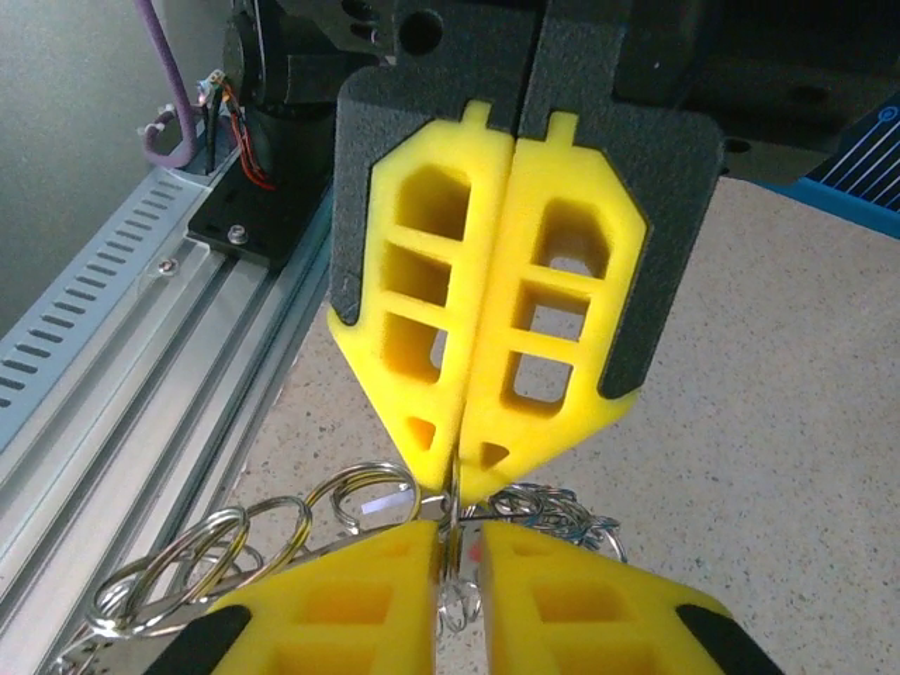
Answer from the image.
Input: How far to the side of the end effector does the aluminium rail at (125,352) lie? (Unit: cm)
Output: 19.5 centimeters left.
